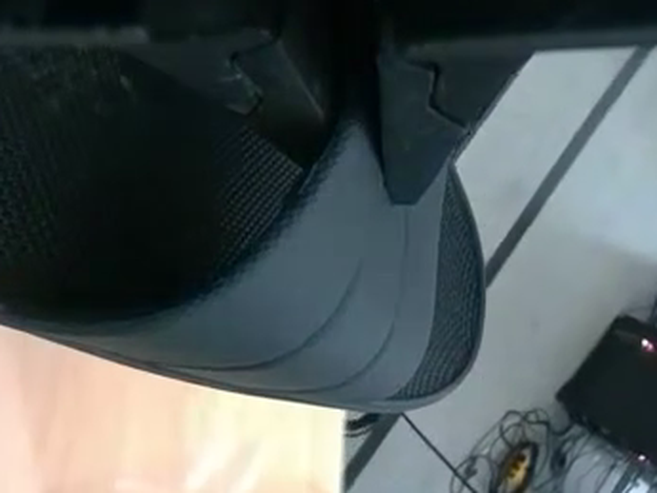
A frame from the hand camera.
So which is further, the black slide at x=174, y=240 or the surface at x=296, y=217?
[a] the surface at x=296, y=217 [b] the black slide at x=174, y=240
[b]
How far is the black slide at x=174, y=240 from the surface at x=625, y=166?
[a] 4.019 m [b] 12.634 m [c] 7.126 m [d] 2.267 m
[d]
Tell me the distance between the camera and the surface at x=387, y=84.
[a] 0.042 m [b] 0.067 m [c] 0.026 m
[b]
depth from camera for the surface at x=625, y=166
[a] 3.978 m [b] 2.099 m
[b]
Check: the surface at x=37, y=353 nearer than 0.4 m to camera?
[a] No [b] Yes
[b]
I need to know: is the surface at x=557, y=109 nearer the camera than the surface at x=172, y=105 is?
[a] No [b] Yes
[a]
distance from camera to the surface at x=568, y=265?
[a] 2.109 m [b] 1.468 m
[a]
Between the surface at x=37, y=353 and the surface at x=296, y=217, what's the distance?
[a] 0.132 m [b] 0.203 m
[b]
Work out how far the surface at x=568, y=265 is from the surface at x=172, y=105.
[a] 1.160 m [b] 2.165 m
[b]
